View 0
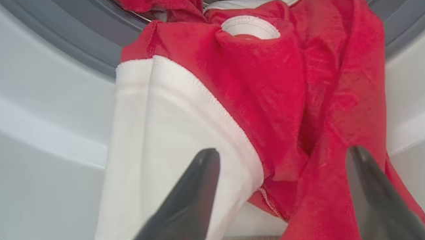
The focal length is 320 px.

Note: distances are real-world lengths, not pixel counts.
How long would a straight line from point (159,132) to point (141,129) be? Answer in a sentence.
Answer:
The real-world distance between point (159,132) and point (141,129) is approximately 14 mm.
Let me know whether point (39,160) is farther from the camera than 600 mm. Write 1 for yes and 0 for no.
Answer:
0
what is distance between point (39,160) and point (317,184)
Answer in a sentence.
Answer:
Point (317,184) lies at a distance from point (39,160) of about 217 mm.
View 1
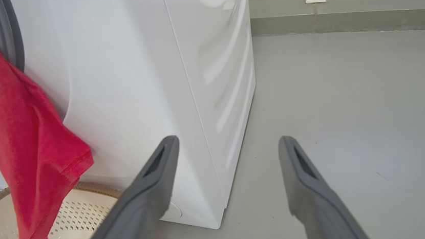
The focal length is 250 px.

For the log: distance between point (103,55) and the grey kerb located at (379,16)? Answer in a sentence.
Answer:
A string stretched from point (103,55) to the grey kerb located at (379,16) would measure 899 mm.
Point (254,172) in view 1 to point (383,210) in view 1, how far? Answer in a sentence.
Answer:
Between point (254,172) in view 1 and point (383,210) in view 1, the distance is 227 mm.
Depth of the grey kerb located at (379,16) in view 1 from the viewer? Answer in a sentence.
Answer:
The grey kerb located at (379,16) in view 1 has a depth from the camera of 773 mm.
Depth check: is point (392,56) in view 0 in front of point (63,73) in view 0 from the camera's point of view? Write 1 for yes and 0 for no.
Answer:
1
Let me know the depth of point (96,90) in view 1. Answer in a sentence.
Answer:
The camera sees point (96,90) in view 1 at a depth of 242 mm.
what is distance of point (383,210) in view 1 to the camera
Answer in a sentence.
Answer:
Point (383,210) in view 1 sits 410 mm from the camera.
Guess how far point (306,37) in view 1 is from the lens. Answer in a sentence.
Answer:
In camera coordinates, point (306,37) in view 1 has a depth of 846 mm.
